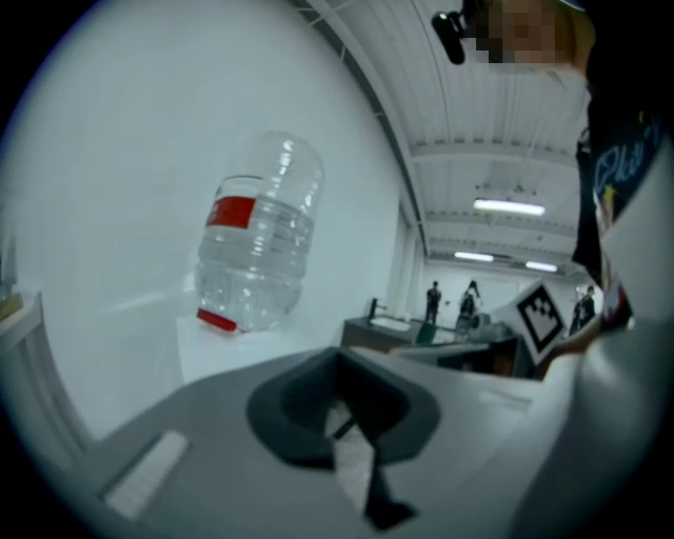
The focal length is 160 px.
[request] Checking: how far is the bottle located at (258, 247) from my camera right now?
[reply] Estimated at 250 mm.
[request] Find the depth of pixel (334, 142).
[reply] It's roughly 789 mm from the lens.
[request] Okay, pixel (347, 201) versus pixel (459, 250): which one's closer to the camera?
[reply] The nearer one is pixel (347, 201).
